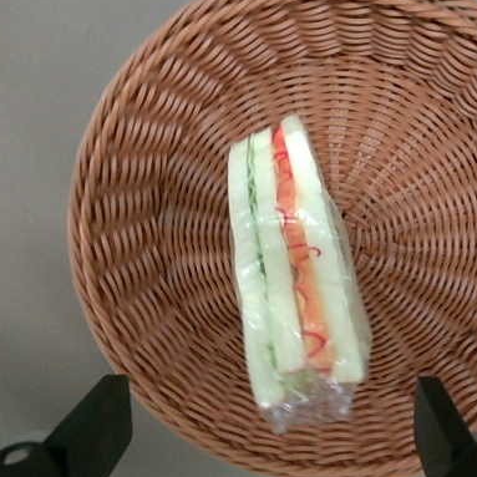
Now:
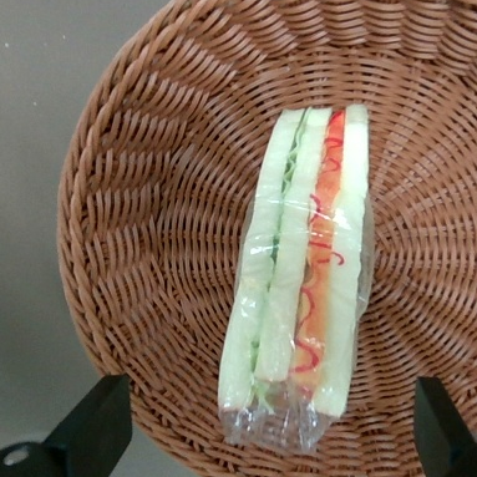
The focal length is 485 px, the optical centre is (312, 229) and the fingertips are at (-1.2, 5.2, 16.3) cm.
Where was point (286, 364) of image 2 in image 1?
[299, 354]
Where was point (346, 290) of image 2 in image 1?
[331, 275]
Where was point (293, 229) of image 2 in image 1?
[270, 242]
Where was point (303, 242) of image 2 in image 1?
[282, 249]
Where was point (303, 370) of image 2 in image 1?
[315, 353]
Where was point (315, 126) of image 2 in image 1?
[261, 148]
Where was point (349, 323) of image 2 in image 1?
[340, 301]
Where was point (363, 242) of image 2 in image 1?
[331, 229]
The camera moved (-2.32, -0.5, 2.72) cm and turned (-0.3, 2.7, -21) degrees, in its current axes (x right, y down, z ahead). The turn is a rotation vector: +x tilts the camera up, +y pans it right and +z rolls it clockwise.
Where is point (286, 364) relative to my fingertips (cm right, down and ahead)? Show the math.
Same point in image 1: (299, 354)
Lens distortion: small
Corrected for the turn = (299, 354) rotated by (0.3, -2.7, 21) degrees = (233, 335)
Disparity in x = 233 − 286 = -53 px
Pixels from centre = 233 − 312 = -79 px
Depth = (focal length × move right − pixels from centre × move ahead) ÷ disparity = (485 × (-2.32) − (-79) × 2.72) ÷ (-53) = (-1125.2 − (-214.88)) ÷ (-53) = -910.32 ÷ (-53) = 17.2 cm
Right of the camera = (x − centre x) × depth ÷ focal length = (286 − 312) × 17.2 ÷ 485 = -0.9 cm
Down from the camera = (y − centre y) × depth ÷ focal length = (364 − 229) × 17.2 ÷ 485 = 4.8 cm
From the fingertips = (right, down, depth) − fingertips = (-0.9, 4.8, 17.2) − (-1.2, 5.2, 16.3) = (0.3, -0.4, 0.9) cm
Would the fingertips close on that exact spot? maybe
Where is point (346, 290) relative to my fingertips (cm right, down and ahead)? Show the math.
Same point in image 1: (331, 275)
Lens distortion: small
Corrected for the turn = (331, 275) rotated by (0.3, -2.7, 21) degrees = (291, 272)
Disparity in x = 291 − 346 = -55 px
Pixels from centre = 291 − 312 = -21 px
Depth = (focal length × move right − pixels from centre × move ahead) ÷ disparity = (485 × (-2.32) − (-21) × 2.72) ÷ (-55) = (-1125.2 − (-57.12)) ÷ (-55) = -1068.08 ÷ (-55) = 19.4 cm
Right of the camera = (x − centre x) × depth ÷ focal length = (346 − 312) × 19.4 ÷ 485 = 1.4 cm
Down from the camera = (y − centre y) × depth ÷ focal length = (290 − 229) × 19.4 ÷ 485 = 2.4 cm
From the fingertips = (right, down, depth) − fingertips = (1.4, 2.4, 19.4) − (-1.2, 5.2, 16.3) = (2.6, -2.8, 3.1) cm
Would the fingertips close on that exact spot? no
